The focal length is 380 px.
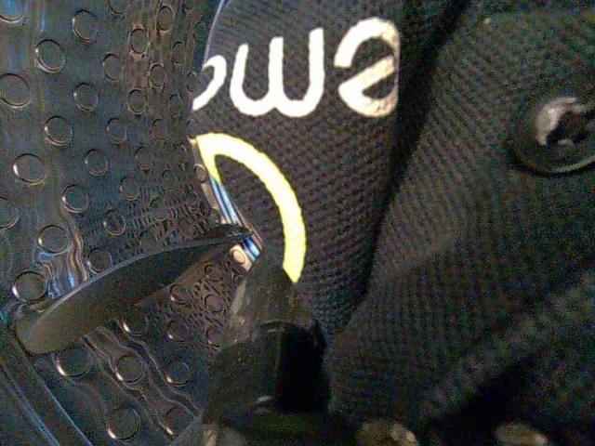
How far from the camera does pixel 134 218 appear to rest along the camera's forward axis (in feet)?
1.19

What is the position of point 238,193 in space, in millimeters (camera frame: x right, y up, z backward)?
(-8, 3, -61)

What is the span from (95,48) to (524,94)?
1.123ft

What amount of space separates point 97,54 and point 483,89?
1.115 feet

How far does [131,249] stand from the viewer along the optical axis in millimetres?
346

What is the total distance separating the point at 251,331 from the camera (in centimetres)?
6.4

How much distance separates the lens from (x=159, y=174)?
40.0cm

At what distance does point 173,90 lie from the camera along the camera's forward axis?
39.7 cm

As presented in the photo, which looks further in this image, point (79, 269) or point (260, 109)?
point (79, 269)

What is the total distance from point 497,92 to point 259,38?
0.04 m

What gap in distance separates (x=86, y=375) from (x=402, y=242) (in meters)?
0.28

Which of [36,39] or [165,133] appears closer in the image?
[36,39]

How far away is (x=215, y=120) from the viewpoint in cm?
6.1

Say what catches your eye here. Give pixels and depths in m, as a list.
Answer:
- black garment (429,187): 0.055 m
- dotted drum wall (84,139): 0.320 m

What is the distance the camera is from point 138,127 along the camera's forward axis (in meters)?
0.38

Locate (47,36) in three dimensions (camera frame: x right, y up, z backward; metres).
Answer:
(-0.173, 0.125, -0.270)

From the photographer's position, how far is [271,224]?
0.189 feet

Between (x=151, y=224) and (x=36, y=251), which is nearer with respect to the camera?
(x=36, y=251)
